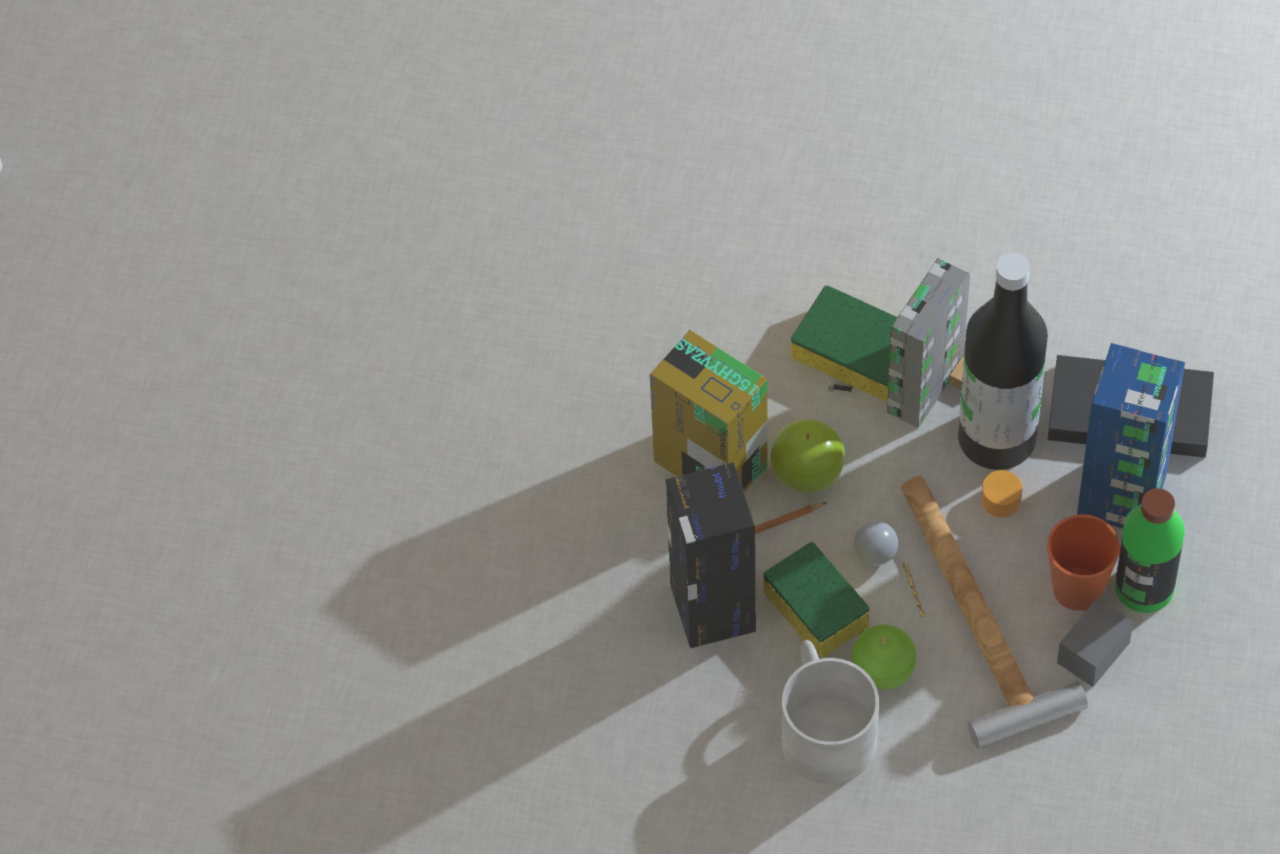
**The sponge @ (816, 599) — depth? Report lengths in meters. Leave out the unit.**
3.77

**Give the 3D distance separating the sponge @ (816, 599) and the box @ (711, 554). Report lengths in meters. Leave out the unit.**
0.17

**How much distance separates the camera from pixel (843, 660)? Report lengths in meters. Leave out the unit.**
3.68

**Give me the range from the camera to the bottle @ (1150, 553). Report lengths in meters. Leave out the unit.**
3.70

